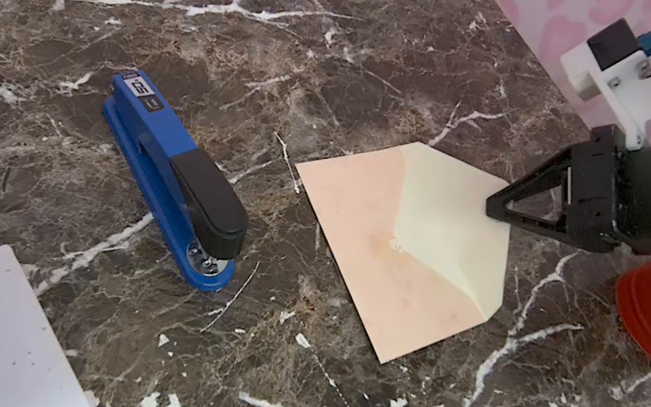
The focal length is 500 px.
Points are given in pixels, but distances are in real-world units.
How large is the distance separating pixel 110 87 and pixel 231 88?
0.098 metres

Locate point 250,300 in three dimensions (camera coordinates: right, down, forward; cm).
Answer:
(-5.4, 6.3, 34.0)

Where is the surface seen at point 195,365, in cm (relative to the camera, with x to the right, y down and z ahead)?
(-8.3, 9.5, 30.3)

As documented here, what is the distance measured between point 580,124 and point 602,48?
0.276 metres

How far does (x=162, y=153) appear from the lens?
12.23 inches

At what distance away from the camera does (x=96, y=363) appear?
27.8 centimetres

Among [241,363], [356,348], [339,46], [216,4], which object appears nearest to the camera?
[241,363]

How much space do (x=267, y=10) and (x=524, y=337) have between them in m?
0.359

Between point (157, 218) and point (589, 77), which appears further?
point (589, 77)

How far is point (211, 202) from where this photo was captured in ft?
0.963

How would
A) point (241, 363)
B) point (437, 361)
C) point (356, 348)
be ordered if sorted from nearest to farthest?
point (241, 363)
point (356, 348)
point (437, 361)

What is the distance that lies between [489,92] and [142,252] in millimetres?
426

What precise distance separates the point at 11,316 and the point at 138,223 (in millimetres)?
96

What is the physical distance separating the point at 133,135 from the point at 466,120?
1.139 ft

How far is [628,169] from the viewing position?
346 mm

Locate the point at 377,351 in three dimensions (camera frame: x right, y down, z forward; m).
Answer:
(0.035, 0.101, 0.365)

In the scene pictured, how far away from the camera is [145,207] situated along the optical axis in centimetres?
33.6

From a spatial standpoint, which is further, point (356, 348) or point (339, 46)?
point (339, 46)

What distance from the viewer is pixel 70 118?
0.342m

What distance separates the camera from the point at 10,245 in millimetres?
286

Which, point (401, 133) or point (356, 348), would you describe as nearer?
point (356, 348)

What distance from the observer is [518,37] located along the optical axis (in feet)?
2.209

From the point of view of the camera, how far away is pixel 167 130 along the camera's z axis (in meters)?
0.320
